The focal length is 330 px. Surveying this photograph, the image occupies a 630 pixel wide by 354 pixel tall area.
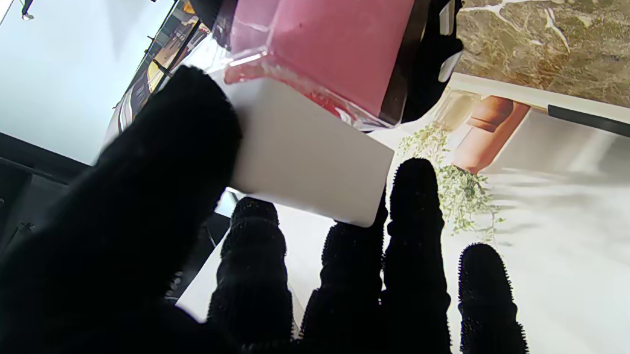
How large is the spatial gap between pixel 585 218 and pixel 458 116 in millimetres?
308

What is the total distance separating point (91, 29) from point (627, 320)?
3575 millimetres

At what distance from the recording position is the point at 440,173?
0.674m

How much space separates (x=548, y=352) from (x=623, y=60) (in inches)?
14.62

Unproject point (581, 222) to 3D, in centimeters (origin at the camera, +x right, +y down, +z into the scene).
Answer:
(39.2, 6.7, 47.6)

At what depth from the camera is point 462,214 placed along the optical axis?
1.984 ft

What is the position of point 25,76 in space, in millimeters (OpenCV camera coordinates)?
(-2512, -873, 2878)

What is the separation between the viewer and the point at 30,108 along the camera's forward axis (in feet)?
10.000

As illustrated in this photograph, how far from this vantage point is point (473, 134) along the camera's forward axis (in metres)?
0.658

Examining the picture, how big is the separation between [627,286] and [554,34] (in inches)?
13.08

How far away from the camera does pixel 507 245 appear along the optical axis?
0.531m

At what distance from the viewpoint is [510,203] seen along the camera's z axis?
556 millimetres

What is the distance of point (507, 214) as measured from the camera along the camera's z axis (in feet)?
1.816

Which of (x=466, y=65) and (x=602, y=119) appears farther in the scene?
(x=466, y=65)

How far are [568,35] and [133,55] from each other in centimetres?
336.6

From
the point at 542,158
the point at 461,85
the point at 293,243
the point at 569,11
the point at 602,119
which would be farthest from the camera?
the point at 293,243

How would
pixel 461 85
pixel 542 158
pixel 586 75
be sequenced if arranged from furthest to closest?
1. pixel 461 85
2. pixel 542 158
3. pixel 586 75

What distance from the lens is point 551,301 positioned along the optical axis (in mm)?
459

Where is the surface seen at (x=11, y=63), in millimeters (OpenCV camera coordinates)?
(-2561, -956, 2799)

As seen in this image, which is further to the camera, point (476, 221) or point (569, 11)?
point (476, 221)

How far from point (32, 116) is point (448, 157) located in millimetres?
3842

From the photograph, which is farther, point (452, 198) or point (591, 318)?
point (452, 198)

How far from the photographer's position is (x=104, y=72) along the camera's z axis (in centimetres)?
301.7
